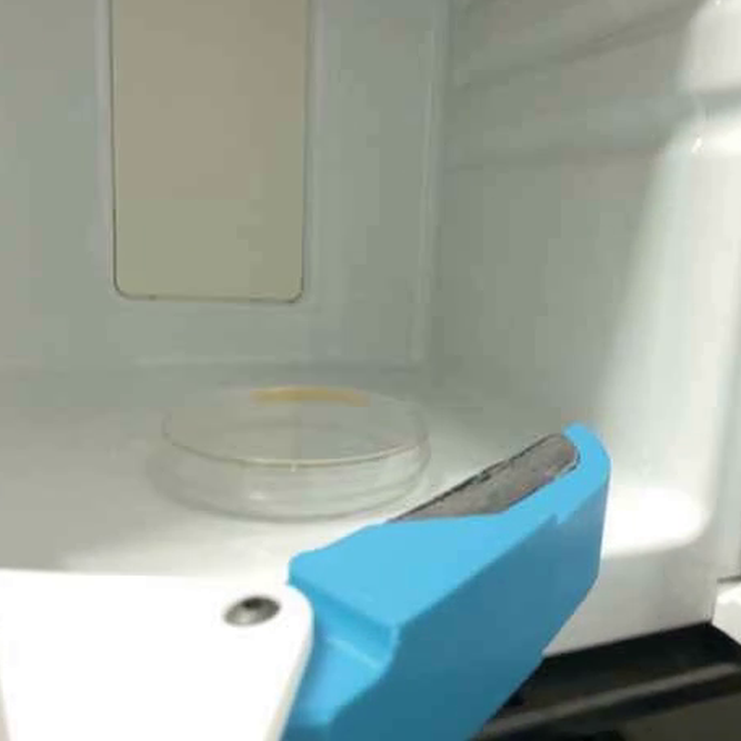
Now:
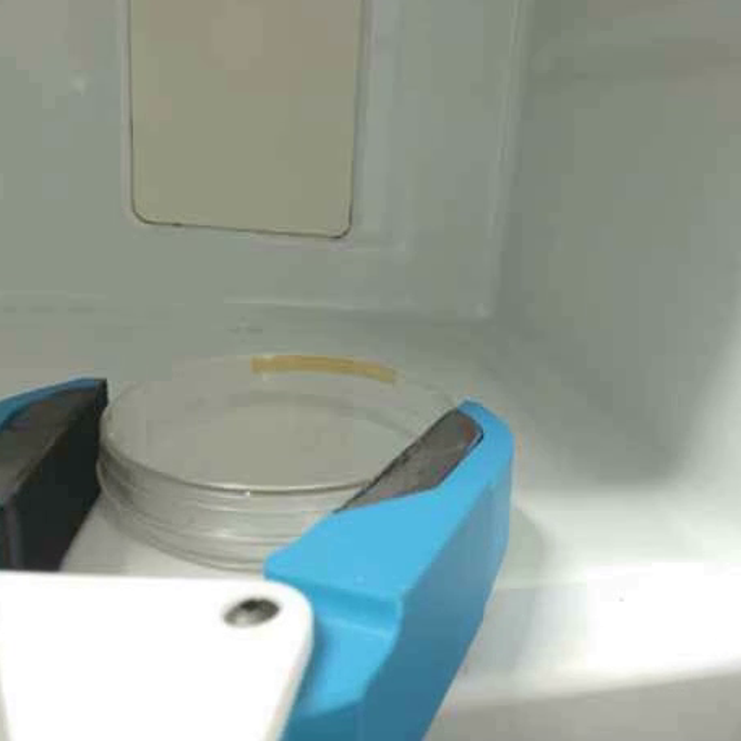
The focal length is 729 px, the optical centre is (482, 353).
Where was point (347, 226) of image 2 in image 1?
[300, 291]
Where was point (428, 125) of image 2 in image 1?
[368, 211]
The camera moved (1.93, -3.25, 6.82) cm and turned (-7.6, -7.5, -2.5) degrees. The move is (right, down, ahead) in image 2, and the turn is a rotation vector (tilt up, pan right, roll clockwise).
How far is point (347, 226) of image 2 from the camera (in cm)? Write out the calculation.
In image 1: (300, 291)
Lens distortion: small
Without the rotation = (300, 291) rotated by (7.6, 7.5, 2.5) degrees = (401, 189)
Parallax in x = 401 - 347 = 54 px
Pixels from centre = 401 - 482 = -81 px
Depth = (focal length × move right - pixels from centre × move ahead) / parallax = (729 × 1.93 - (-81) × 6.82) / 54 = (1406.97 - (-552.42)) / 54 = 1959.39 / 54 = 36.3 cm
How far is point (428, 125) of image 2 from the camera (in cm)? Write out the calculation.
In image 1: (368, 211)
Lens distortion: small
Without the rotation = (368, 211) rotated by (7.6, 7.5, 2.5) degrees = (471, 107)
Parallax in x = 471 - 428 = 43 px
Pixels from centre = 471 - 482 = -11 px
Depth = (focal length × move right - pixels from centre × move ahead) / parallax = (729 × 1.93 - (-11) × 6.82) / 43 = (1406.97 - (-75.02)) / 43 = 1481.99 / 43 = 34.5 cm
